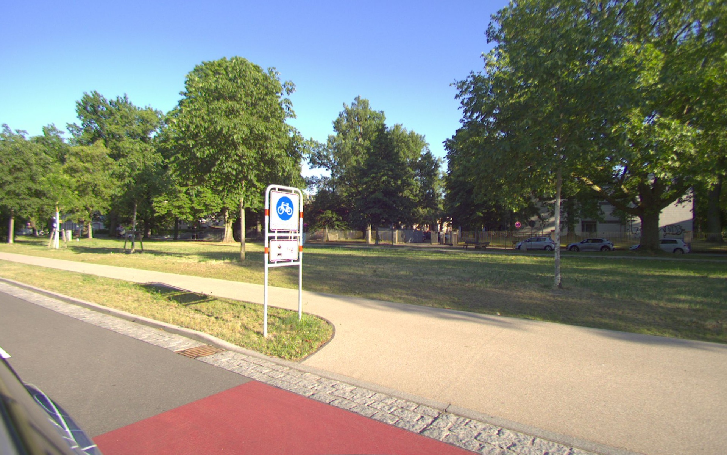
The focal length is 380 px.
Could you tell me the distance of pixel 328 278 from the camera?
39.0 ft

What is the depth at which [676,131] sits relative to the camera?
15261mm

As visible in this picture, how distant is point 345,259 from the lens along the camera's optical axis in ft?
77.4

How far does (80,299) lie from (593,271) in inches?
677

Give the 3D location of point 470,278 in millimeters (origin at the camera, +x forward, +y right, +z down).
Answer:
(11921, 3540, 1584)

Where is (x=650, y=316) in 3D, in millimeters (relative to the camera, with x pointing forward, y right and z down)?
(6443, 4985, 1487)

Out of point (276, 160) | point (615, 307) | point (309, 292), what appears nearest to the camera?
point (615, 307)

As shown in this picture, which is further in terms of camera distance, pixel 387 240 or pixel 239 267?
pixel 387 240

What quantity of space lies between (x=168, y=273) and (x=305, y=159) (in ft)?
22.1

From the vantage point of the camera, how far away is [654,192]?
2439cm

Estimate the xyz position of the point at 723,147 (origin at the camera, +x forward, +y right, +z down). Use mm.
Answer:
(17907, 17308, -3631)

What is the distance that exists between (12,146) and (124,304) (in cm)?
3208

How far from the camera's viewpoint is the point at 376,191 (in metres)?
38.2

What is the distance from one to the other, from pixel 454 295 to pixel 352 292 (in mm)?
2533

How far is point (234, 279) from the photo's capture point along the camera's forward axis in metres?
12.2

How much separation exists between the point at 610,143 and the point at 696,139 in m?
9.46

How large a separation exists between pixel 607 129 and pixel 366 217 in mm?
27437

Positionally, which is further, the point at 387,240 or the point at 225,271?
the point at 387,240

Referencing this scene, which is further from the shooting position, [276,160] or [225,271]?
[225,271]

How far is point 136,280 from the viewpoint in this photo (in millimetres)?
12924

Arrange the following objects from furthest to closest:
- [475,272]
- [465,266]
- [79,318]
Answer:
[465,266] > [475,272] > [79,318]

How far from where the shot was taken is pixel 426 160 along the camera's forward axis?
55.7 meters

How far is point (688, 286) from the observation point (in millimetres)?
10900
